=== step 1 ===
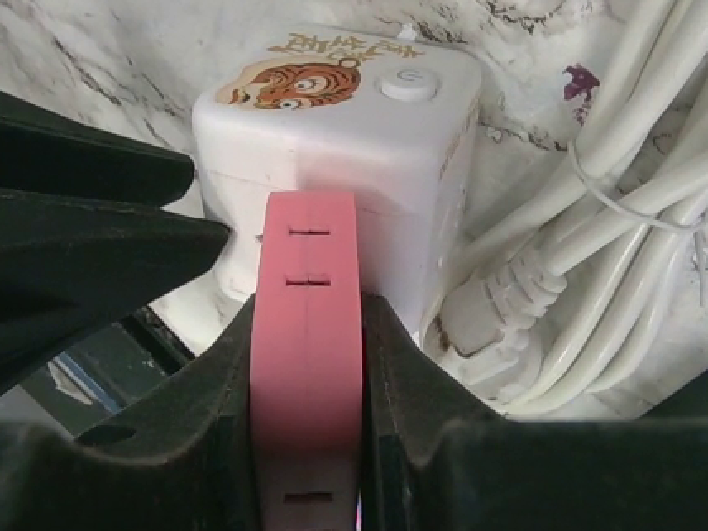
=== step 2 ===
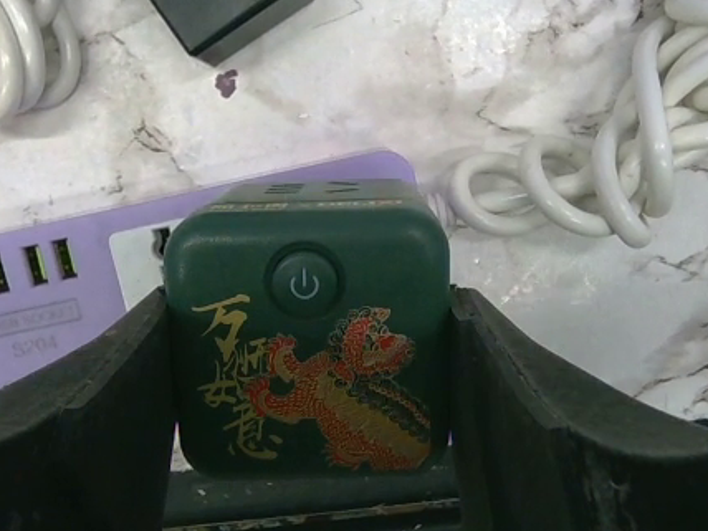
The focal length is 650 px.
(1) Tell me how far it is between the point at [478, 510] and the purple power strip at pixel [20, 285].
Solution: 17.9 cm
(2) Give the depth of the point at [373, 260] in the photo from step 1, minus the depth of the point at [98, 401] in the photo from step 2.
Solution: 5.1 cm
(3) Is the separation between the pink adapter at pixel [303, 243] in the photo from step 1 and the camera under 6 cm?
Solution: nope
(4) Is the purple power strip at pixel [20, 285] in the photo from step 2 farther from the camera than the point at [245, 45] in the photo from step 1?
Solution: yep
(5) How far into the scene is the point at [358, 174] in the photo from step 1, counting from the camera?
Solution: 13.3 cm
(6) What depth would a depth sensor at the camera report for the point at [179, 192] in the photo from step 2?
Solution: 22.8 cm
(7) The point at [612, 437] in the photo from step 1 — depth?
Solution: 3.4 cm
